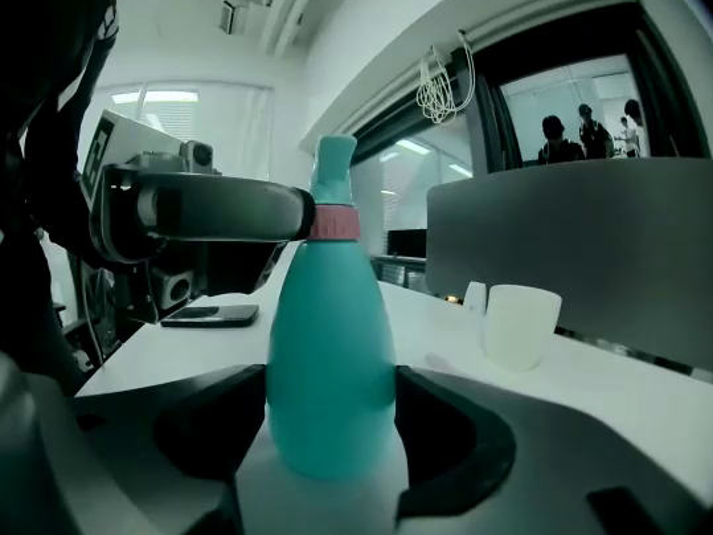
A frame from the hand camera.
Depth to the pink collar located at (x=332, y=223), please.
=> 8.1 centimetres
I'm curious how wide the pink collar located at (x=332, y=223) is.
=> 2.0 centimetres
